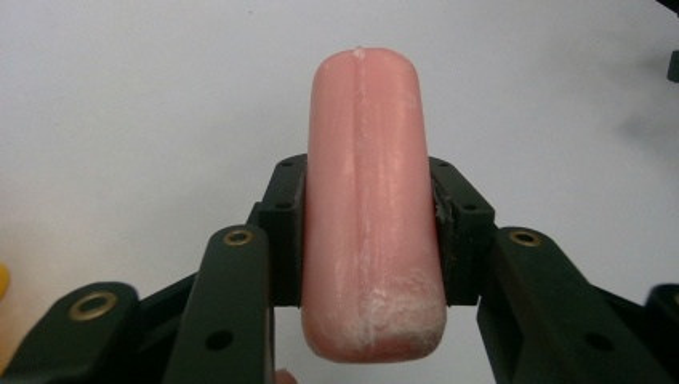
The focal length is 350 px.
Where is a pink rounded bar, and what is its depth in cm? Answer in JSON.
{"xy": [373, 296], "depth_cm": 7.4}
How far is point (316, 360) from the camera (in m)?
0.18
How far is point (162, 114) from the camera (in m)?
0.23
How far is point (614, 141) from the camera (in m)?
0.26
